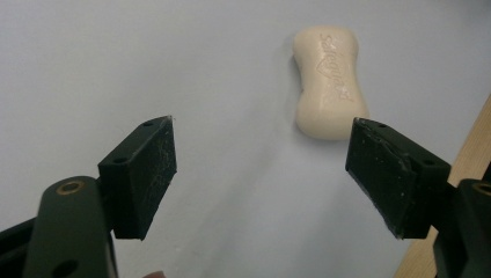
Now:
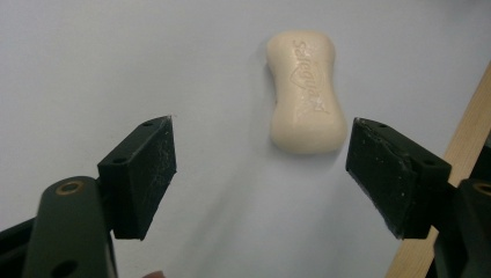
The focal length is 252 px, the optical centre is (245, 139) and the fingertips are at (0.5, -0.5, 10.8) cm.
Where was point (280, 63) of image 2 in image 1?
[307, 54]
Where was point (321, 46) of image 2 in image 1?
[346, 40]
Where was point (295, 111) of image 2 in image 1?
[322, 98]
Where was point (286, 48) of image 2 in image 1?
[313, 40]
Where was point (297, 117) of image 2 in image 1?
[323, 104]
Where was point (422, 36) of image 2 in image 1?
[439, 36]
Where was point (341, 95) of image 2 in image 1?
[361, 89]
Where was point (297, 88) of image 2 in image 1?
[323, 77]
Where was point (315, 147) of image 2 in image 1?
[339, 133]
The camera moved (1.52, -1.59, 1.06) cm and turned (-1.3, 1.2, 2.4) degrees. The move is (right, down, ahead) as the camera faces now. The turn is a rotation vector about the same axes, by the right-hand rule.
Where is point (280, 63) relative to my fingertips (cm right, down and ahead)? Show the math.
In image 1: (307, 54)
Lens distortion: small
Corrected for the turn = (307, 54) rotated by (1.3, -1.2, -2.4) degrees = (298, 46)
Disparity in x = 298 - 280 = 18 px
Pixels from centre = 298 - 245 = 53 px
Depth = (focal length · move right - pixels from centre · move ahead) / disparity = (252 · 1.52 - 53 · 1.06) / 18 = (383.04 - 56.18) / 18 = 326.86 / 18 = 18.2 cm
Right of the camera = (x - centre x) · depth / focal length = (280 - 245) · 18.2 / 252 = 2.5 cm
Down from the camera = (y - centre y) · depth / focal length = (63 - 139) · 18.2 / 252 = -5.5 cm
From the fingertips = (right, down, depth) - fingertips = (2.5, -5.5, 18.2) - (0.5, -0.5, 10.8) = (2.0, -5.0, 7.4) cm
Would closing now pinch that exact spot? no
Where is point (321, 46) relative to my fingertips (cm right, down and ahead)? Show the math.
In image 1: (346, 40)
Lens distortion: small
Corrected for the turn = (346, 40) rotated by (1.3, -1.2, -2.4) degrees = (336, 30)
Disparity in y = 30 - 46 = -16 px
Pixels from centre = 30 - 139 = -109 px
Depth = (focal length · move down - pixels from centre · move ahead) / disparity = (252 · (-1.59) - (-109) · 1.06) / (-16) = (-400.68 - (-115.54)) / (-16) = -285.14 / (-16) = 17.8 cm
Right of the camera = (x - centre x) · depth / focal length = (321 - 245) · 17.8 / 252 = 5.4 cm
Down from the camera = (y - centre y) · depth / focal length = (46 - 139) · 17.8 / 252 = -6.6 cm
From the fingertips = (right, down, depth) - fingertips = (5.4, -6.6, 17.8) - (0.5, -0.5, 10.8) = (4.9, -6.1, 7.0) cm
Would closing now pinch that exact spot? no
